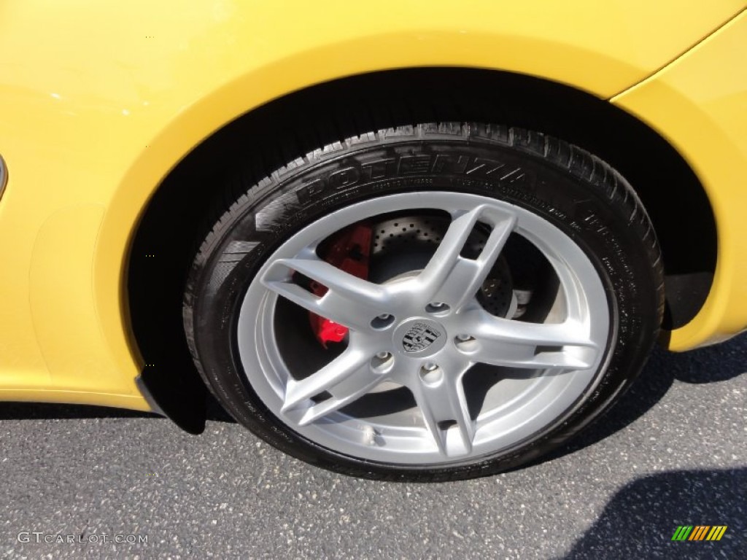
[INFO] direct distance the silver alloy wheel near (428,338)–the black wheel arch liner near (368,113): 0.34 m
[INFO] 3D dist the red brake caliper near (347,261) to the drilled brake rotor near (422,246): 0.11 m
[INFO] est. distance the wheel spoke near (532,345) to the black tire near (516,183): 0.27 m
[INFO] nearer of the black tire and the drilled brake rotor: The black tire
[INFO] the silver alloy wheel camera distance: 1.18 m
[INFO] measured depth of the black wheel arch liner: 1.03 m
